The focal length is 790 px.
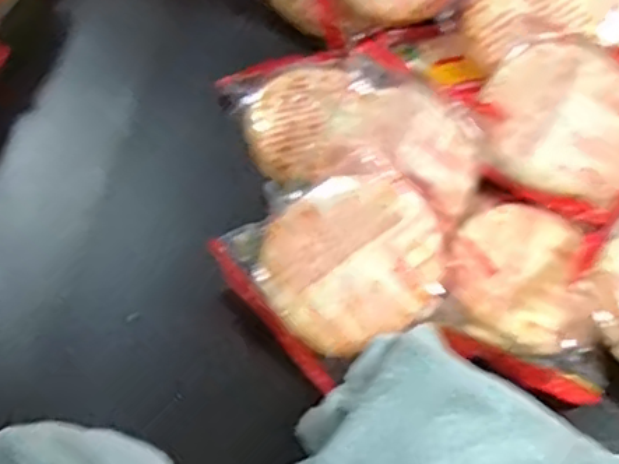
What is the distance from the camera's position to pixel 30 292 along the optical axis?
1.362 feet

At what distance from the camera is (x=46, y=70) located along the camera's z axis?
45.7 cm

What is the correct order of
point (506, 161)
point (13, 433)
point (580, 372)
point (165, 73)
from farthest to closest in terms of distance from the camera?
point (165, 73) > point (506, 161) > point (580, 372) > point (13, 433)

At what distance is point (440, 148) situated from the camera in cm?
39.5

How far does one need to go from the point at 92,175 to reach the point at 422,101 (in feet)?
0.58

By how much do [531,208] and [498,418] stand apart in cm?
12.4

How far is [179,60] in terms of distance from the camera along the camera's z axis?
1.494ft

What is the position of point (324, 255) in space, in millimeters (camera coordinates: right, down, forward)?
(7, 10, 355)

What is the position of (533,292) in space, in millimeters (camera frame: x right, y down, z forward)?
(105, 29, 373)

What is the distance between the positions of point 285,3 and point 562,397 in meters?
0.27

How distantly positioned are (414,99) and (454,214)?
0.202 feet

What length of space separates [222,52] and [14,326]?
0.19 m

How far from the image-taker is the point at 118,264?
0.44 metres

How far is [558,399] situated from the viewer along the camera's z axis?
36.4 cm

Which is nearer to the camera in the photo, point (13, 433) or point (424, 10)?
point (13, 433)

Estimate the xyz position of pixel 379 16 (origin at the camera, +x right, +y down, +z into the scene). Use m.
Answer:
(0.041, -0.126, 0.461)

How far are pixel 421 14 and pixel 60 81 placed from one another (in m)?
0.21

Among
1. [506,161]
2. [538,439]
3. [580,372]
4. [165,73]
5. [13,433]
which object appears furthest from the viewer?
[165,73]

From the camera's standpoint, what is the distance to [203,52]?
0.46m

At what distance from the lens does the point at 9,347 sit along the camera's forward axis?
0.42 m

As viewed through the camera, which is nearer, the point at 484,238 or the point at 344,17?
the point at 484,238

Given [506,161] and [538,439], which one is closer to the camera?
[538,439]

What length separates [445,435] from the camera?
0.31 m
